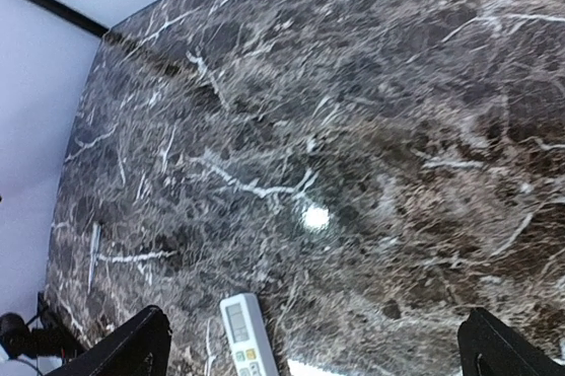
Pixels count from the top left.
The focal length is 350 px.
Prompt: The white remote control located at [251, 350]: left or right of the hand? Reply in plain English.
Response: From what I can see, left.

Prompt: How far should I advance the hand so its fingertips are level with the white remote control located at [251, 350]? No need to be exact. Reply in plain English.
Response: About 117 millimetres.

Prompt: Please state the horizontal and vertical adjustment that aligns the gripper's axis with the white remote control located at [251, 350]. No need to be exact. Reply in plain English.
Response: Shift 60 millimetres to the left and 197 millimetres down.

